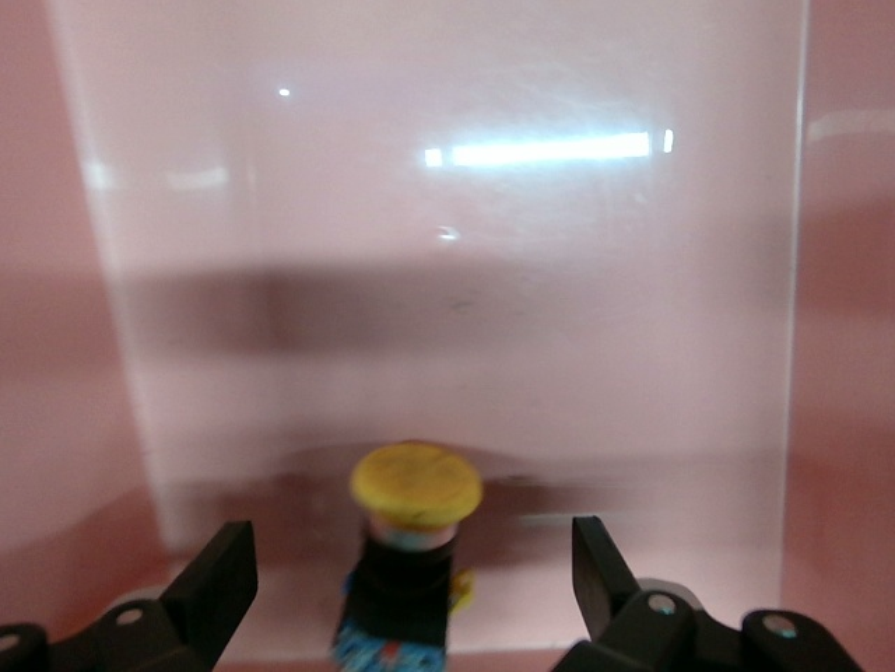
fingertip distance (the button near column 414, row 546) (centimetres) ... 0.4
